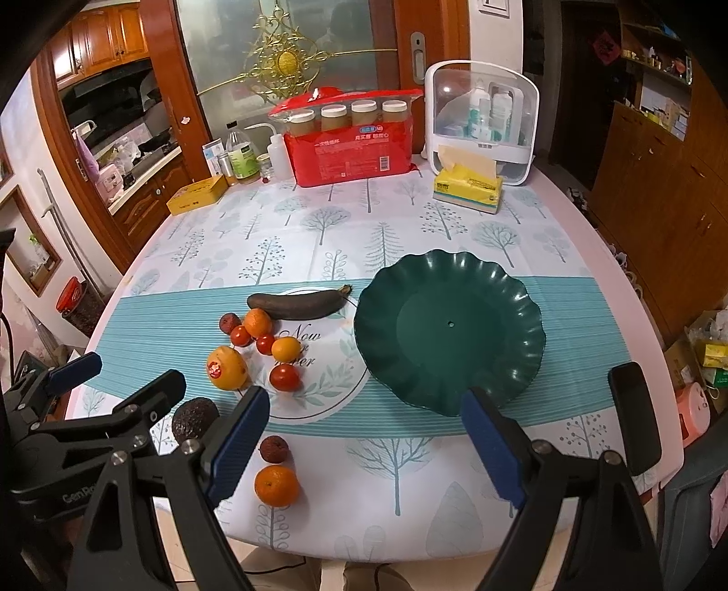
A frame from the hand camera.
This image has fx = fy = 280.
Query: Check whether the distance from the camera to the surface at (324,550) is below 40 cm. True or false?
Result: True.
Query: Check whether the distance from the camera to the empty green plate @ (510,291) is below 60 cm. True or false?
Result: True.
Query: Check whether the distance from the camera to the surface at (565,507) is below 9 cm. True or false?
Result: False.
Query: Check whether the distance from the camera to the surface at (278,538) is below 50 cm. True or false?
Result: True.
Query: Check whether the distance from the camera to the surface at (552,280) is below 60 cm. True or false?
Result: True.
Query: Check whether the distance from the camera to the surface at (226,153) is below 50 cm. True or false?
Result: False.
